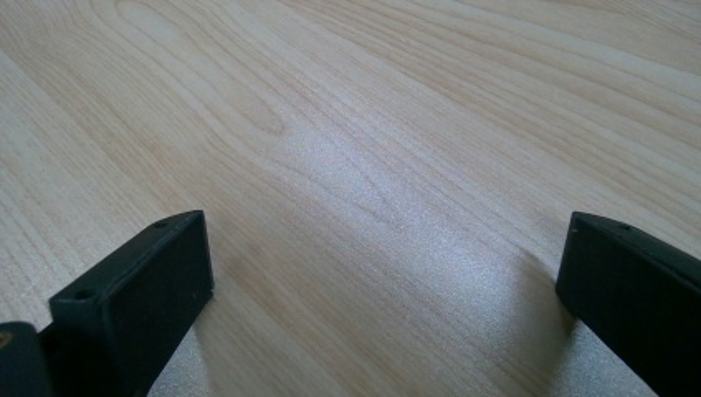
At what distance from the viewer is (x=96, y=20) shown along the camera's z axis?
0.146 meters

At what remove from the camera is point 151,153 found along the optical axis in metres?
0.116

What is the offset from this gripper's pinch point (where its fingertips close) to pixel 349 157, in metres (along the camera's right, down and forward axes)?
(-0.009, -0.019, 0.002)

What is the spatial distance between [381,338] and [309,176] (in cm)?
5.1

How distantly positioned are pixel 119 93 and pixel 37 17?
0.062 meters

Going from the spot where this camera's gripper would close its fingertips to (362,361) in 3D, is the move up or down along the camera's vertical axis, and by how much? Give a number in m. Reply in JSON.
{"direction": "down", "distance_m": 0.033}

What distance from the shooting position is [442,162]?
0.113 m

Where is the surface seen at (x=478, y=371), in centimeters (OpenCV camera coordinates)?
(3.1, 4.2, 8.6)

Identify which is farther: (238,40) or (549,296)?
(238,40)

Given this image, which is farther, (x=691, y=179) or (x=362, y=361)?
(x=691, y=179)

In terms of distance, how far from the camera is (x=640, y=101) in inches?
4.88

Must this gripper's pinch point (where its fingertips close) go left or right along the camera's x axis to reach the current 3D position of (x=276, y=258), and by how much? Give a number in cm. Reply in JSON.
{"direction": "left", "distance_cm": 2.9}

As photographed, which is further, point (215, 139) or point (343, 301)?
point (215, 139)

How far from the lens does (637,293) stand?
0.064 metres

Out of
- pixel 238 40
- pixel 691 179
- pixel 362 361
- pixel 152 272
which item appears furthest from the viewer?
pixel 238 40

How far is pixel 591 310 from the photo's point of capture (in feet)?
0.243

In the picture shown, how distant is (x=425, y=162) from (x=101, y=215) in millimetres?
99

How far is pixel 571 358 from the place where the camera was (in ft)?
0.287

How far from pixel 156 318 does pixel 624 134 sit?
14.3 centimetres

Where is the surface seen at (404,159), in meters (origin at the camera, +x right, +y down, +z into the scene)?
(0.017, -0.012, 0.114)

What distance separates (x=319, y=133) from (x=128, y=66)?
8.0 centimetres

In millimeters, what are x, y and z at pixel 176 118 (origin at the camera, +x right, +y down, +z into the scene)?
(-59, -27, 122)

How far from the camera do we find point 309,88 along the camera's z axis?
12.8 centimetres

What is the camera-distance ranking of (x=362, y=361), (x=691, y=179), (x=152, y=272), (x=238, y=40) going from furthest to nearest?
(x=238, y=40), (x=691, y=179), (x=362, y=361), (x=152, y=272)

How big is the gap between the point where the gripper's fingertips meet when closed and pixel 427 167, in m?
0.022

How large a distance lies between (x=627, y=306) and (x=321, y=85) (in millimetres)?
106

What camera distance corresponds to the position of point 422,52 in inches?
5.34
